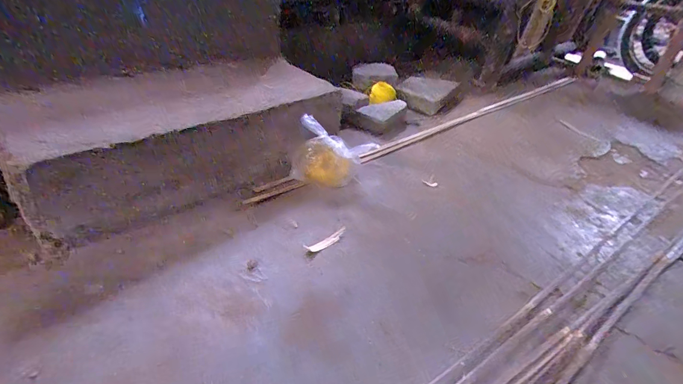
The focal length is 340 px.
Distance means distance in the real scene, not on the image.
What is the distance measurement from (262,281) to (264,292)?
24 millimetres

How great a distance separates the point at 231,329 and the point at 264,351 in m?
0.07

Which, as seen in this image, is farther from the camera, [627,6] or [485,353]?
[627,6]

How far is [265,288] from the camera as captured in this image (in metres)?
0.65

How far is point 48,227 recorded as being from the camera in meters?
0.64

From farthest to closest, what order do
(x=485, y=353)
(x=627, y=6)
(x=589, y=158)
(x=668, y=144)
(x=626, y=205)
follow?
(x=627, y=6) > (x=668, y=144) > (x=589, y=158) > (x=626, y=205) > (x=485, y=353)

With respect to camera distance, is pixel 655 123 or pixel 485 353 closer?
pixel 485 353

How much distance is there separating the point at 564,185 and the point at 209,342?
1.01 meters

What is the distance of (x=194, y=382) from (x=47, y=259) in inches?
15.23

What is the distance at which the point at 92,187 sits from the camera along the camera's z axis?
0.64 metres

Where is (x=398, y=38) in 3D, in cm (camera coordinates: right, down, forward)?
(20.7, -55.8, 123.9)

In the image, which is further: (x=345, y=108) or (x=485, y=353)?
(x=345, y=108)

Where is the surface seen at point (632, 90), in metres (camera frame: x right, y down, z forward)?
(1.499, -0.522, 1.750)

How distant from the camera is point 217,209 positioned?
30.84 inches

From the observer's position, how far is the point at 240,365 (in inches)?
21.43

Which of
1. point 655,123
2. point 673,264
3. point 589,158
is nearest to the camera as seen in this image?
point 673,264

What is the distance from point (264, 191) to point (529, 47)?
120.4cm

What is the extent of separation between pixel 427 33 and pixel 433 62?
0.375ft

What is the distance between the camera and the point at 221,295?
0.63 meters

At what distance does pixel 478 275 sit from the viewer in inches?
27.69

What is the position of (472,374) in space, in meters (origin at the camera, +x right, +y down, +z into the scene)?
(0.199, 0.277, 0.516)

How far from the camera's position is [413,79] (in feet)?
4.37

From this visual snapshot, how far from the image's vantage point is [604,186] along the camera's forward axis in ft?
3.35
